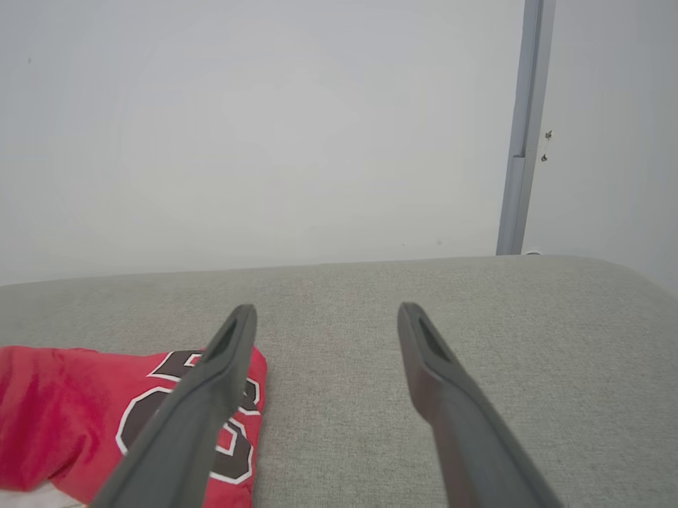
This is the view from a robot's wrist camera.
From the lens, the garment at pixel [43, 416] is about 20 centimetres away.
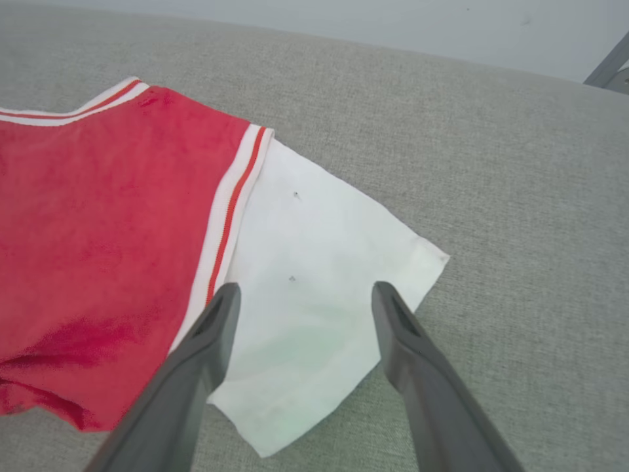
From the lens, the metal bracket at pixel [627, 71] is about 39 centimetres away.
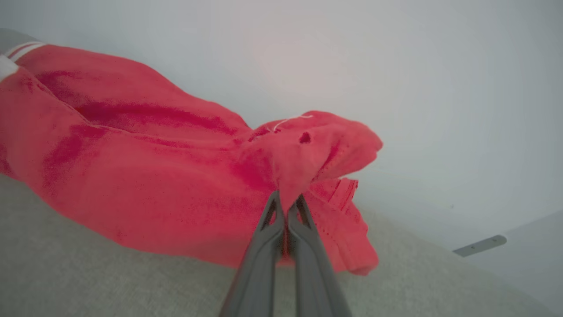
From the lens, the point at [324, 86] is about 31 centimetres away.
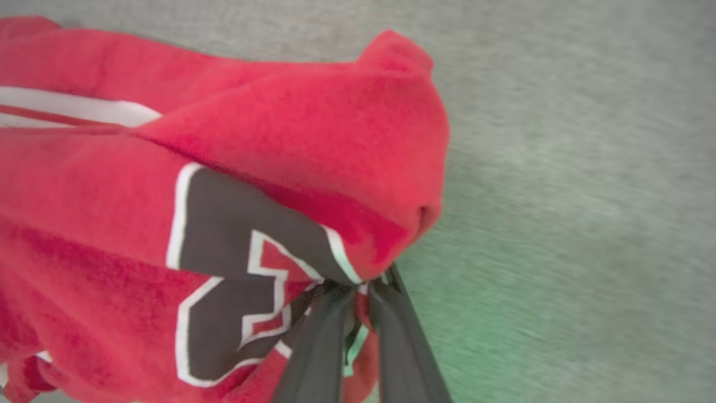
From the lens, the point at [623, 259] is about 10 centimetres away.
